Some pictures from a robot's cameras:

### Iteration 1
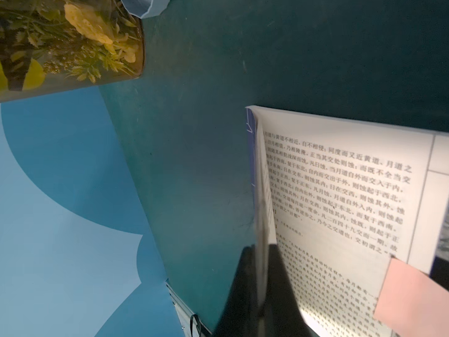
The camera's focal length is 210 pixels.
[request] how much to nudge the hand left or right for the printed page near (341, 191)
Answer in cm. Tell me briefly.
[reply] 5.1 centimetres right or so.

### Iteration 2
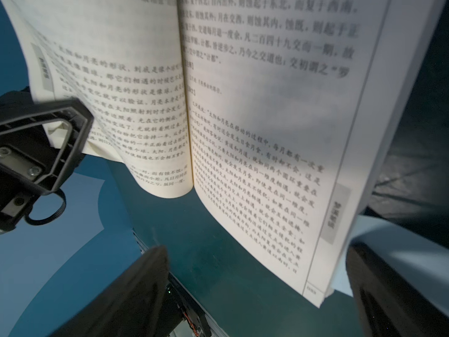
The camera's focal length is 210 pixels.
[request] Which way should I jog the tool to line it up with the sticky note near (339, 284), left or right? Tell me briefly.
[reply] Right, no doubt.
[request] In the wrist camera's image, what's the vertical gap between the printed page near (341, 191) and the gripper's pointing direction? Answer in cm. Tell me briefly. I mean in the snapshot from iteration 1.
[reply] Jog 0.5 centimetres up.
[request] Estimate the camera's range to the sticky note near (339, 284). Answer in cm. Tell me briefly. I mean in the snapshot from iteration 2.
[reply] That's 10.8 centimetres.
